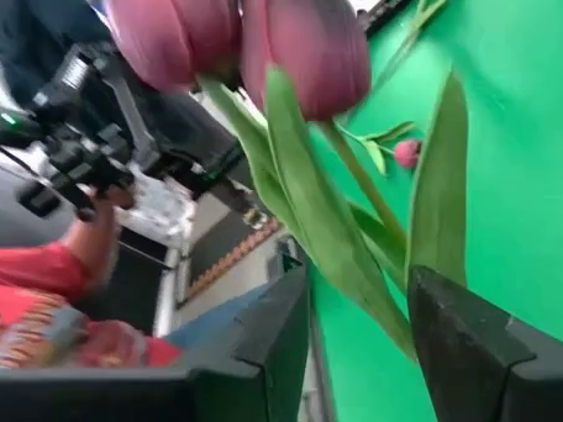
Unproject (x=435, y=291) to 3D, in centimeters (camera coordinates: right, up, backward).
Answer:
(3.4, -1.8, -8.5)

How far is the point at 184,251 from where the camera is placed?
3514 millimetres

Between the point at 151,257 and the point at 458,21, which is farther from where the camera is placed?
the point at 151,257

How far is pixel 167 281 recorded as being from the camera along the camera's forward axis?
10.795 ft

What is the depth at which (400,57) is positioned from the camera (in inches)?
24.97

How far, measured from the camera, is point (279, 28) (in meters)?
0.10

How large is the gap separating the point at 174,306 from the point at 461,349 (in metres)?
3.25

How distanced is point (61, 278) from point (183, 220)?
9.373 feet

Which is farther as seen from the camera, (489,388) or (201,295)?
(201,295)

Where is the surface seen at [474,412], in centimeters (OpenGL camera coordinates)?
(3.6, -3.8, -7.0)

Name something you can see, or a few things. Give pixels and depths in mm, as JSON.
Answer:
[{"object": "heads", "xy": [303, 48], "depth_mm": 97}]

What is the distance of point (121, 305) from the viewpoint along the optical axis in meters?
2.93

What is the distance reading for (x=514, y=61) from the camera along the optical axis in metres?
0.44

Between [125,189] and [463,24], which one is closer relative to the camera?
[463,24]

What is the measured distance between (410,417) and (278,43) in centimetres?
34.5

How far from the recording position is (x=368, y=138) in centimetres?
58.5

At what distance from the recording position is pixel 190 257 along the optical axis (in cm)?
336.0

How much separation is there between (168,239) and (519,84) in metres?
3.34
